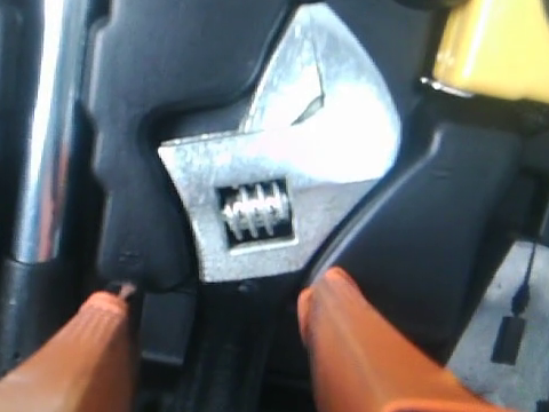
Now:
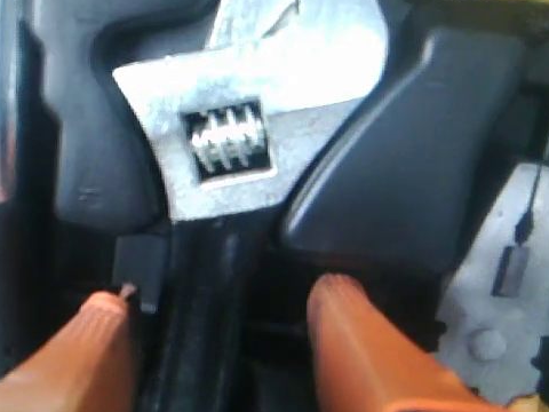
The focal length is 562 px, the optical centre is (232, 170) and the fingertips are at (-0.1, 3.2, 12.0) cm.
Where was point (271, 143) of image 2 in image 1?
[295, 216]
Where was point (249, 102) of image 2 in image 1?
[277, 179]
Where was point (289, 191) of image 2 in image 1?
[309, 259]
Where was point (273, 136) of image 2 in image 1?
[297, 210]
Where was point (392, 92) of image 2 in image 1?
[404, 176]
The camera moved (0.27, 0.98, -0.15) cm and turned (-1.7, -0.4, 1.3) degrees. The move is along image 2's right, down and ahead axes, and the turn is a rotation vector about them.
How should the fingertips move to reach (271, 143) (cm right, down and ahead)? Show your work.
Match in image 1: (295, 216)
Lens distortion: small
With the camera's turn undone = (295, 216) rotated by (1.7, 0.4, -1.3) degrees = (300, 198)
Parallax in y = 198 - 143 = 55 px
Pixels from centre = 198 - 170 = 28 px
Depth = (focal length * move down - pixels from centre * move ahead) / parallax = (562 * 0.98 - 28 * (-0.15)) / 55 = (550.76 - (-4.2)) / 55 = 554.96 / 55 = 10.1 cm
Right of the camera = (x - centre x) * depth / focal length = (271 - 232) * 10.1 / 562 = 0.7 cm
Down from the camera = (y - centre y) * depth / focal length = (143 - 170) * 10.1 / 562 = -0.5 cm
From the fingertips = (right, down, depth) - fingertips = (0.7, -0.5, 10.1) - (-0.1, 3.2, 12.0) = (0.8, -3.7, -1.9) cm
If I closed now, would that point be between the fingertips? no
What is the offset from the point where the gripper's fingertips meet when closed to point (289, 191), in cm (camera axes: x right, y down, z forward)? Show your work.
Match in image 1: (309, 259)
Lens distortion: small
With the camera's turn undone = (309, 259) rotated by (1.7, 0.4, -1.3) degrees = (314, 240)
Parallax in y = 240 - 191 = 49 px
Pixels from centre = 240 - 170 = 70 px
Depth = (focal length * move down - pixels from centre * move ahead) / parallax = (562 * 0.98 - 70 * (-0.15)) / 49 = (550.76 - (-10.5)) / 49 = 561.26 / 49 = 11.5 cm
Right of the camera = (x - centre x) * depth / focal length = (289 - 232) * 11.5 / 562 = 1.2 cm
Down from the camera = (y - centre y) * depth / focal length = (191 - 170) * 11.5 / 562 = 0.4 cm
From the fingertips = (right, down, depth) - fingertips = (1.2, 0.4, 11.5) - (-0.1, 3.2, 12.0) = (1.3, -2.8, -0.5) cm
If I closed now, would that point be between the fingertips? no
